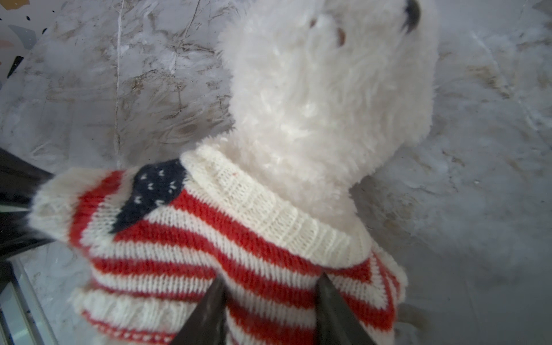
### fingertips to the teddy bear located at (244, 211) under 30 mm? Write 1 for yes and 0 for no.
0

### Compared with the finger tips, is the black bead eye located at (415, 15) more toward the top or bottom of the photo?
top

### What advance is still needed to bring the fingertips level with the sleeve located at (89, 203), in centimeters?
1.3

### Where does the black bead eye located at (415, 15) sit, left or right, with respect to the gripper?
right

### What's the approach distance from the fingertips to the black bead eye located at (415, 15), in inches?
1.0

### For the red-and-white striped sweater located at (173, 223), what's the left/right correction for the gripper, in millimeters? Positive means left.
+41

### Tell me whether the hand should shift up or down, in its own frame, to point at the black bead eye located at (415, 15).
up

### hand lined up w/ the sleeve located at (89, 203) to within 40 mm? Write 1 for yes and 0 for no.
0

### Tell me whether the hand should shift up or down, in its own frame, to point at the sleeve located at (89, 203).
up

